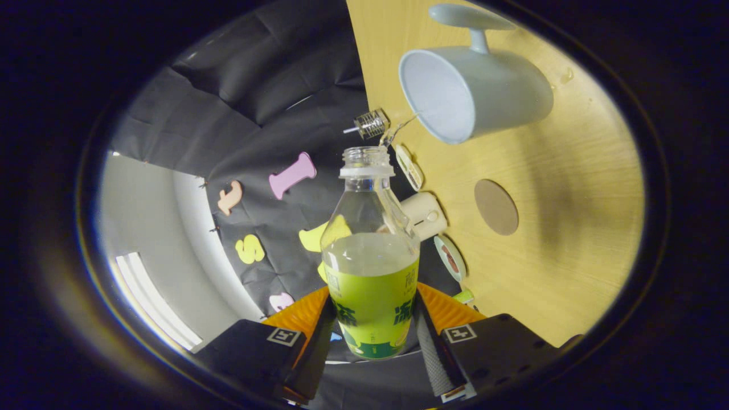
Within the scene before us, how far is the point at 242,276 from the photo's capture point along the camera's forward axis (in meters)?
1.017

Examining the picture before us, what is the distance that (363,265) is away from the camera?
0.306ft

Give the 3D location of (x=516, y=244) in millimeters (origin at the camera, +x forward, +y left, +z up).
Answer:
(229, -246, -69)

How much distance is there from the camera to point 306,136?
2.675ft

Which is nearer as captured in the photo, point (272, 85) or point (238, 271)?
point (272, 85)

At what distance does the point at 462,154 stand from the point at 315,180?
69.5cm

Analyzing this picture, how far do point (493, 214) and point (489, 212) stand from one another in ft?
0.041

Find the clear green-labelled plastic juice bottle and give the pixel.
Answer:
[371,267]

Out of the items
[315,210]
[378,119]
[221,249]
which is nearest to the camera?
[378,119]

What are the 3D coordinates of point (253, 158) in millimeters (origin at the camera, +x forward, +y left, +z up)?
(883, 684, 338)

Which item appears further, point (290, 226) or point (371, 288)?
point (290, 226)

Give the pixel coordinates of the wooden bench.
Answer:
[575,228]

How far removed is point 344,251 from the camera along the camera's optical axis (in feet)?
0.315

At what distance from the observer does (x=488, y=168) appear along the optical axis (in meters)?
0.234

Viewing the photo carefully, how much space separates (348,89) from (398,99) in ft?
1.865

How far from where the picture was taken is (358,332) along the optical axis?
0.345 ft

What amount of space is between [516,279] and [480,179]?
24.0 centimetres

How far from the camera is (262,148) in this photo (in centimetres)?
86.6

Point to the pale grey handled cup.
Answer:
[479,97]

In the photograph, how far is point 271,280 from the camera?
3.168ft
